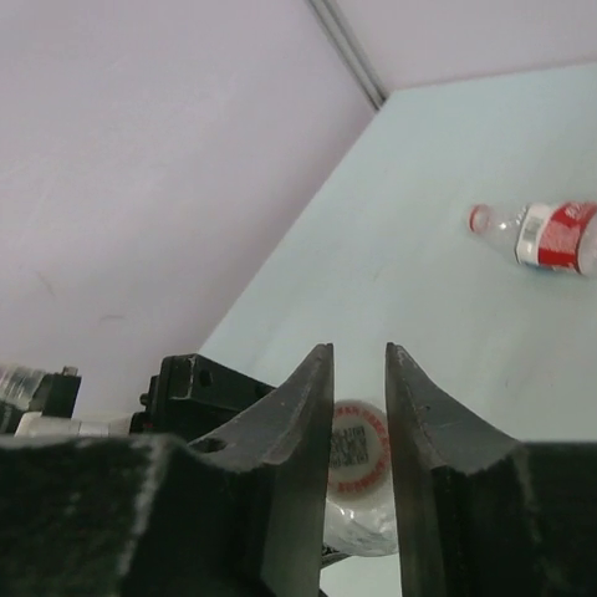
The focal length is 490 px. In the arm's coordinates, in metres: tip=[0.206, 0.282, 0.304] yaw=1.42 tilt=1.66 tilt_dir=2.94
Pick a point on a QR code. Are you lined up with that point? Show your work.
QR code: pixel (350, 442)
Going straight down, the gripper lands at: (596, 581)
Offset right in the picture ≈ -0.006 m
Offset up in the picture ≈ -0.024 m (measured in the arm's xy plane; from this camera angle, the point appears above the landing spot)
Picture right, in the arm's axes = (cos(yaw), sin(yaw)) = (cos(1.42), sin(1.42)) = (0.150, 0.989)
Picture up, in the arm's axes = (-sin(yaw), cos(yaw)) = (-0.989, 0.150)
Move = offset right × picture right + offset up × picture up = -0.006 × (0.150, 0.989) + (-0.024) × (-0.989, 0.150) = (0.023, -0.010) m
New position = tip + move = (0.206, 0.282) + (0.023, -0.010) = (0.229, 0.272) m
Length of the move = √(0.023² + (-0.010)²) = 0.025 m
Lined up (within 0.02 m)? 0.025 ≥ 0.02, so no
